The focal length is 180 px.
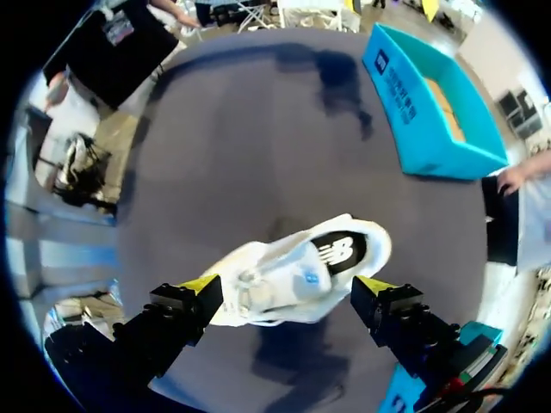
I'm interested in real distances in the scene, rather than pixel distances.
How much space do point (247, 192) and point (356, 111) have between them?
27.6 centimetres

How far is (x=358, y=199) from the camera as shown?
0.289m

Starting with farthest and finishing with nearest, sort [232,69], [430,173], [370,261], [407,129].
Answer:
[232,69]
[430,173]
[407,129]
[370,261]

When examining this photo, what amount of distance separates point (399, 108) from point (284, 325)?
45.0 centimetres

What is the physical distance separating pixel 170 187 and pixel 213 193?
4.04 inches

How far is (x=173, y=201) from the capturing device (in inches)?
11.60

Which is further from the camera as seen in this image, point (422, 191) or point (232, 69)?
point (232, 69)

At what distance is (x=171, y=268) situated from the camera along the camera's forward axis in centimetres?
27.4

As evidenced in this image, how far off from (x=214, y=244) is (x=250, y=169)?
0.142 m

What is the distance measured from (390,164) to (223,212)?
316mm

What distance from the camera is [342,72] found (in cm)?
33.8

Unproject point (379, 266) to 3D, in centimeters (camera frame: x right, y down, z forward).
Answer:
(9.7, 5.8, 16.9)

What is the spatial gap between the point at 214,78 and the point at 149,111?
0.213 metres

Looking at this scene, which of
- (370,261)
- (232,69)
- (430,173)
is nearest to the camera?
(370,261)

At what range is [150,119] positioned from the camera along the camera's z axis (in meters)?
0.336

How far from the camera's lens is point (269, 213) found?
0.945 ft

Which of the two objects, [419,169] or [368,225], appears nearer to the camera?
[368,225]

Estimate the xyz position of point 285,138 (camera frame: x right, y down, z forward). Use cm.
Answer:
(-0.4, -13.3, 30.9)

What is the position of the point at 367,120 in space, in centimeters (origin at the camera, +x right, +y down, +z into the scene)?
(16.3, -18.6, 31.3)

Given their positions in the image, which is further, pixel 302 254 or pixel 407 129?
pixel 407 129

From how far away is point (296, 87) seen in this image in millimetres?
331

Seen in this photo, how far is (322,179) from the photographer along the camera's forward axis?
295 millimetres

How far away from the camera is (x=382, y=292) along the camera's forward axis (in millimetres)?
72
